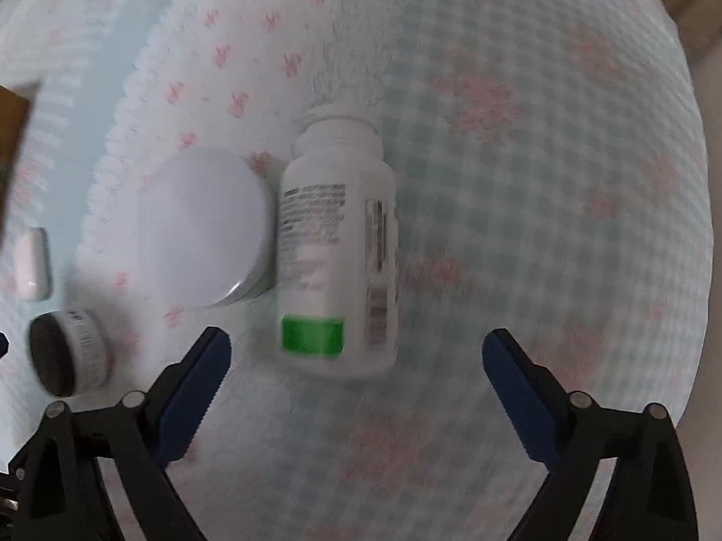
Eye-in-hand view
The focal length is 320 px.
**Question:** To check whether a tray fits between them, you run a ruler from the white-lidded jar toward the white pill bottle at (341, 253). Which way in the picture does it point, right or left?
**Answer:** right

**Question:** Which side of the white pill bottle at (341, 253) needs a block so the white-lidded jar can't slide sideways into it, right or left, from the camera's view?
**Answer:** left

